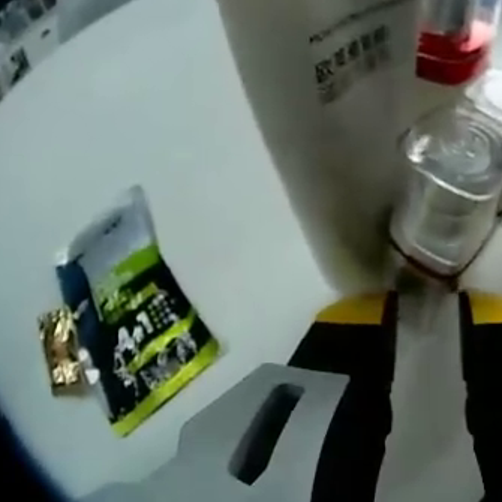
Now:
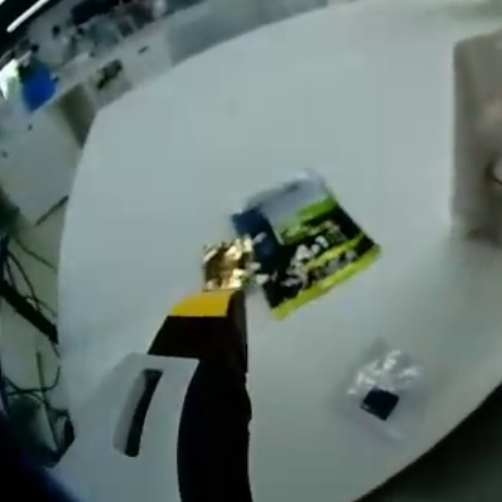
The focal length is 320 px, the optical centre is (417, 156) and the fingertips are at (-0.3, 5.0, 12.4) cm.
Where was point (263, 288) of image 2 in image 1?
[102, 388]
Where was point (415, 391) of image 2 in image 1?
out of view
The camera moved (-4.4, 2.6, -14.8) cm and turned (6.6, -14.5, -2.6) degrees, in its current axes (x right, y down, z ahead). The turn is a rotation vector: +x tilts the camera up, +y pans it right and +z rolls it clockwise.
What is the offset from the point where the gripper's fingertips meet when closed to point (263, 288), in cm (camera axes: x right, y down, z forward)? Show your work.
Same point in image 1: (102, 388)
Lens distortion: too large to triangulate
Depth by eye ≈ 25.2 cm
Right of the camera ≈ -14.2 cm
Down from the camera ≈ 12.2 cm
From the fingertips = (right, down, depth) − fingertips = (-14.2, 12.2, 25.2) − (-0.3, 5.0, 12.4) = (-13.9, 7.2, 12.8) cm
Between the fingers? no
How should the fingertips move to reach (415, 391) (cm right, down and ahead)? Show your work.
Same point in image 1: out of view, so can't triangulate
Depth by eye ≈ 18.5 cm
Right of the camera ≈ -0.1 cm
Down from the camera ≈ 17.0 cm
From the fingertips = (right, down, depth) − fingertips = (-0.1, 17.0, 18.5) − (-0.3, 5.0, 12.4) = (0.2, 12.0, 6.1) cm
Between the fingers? no
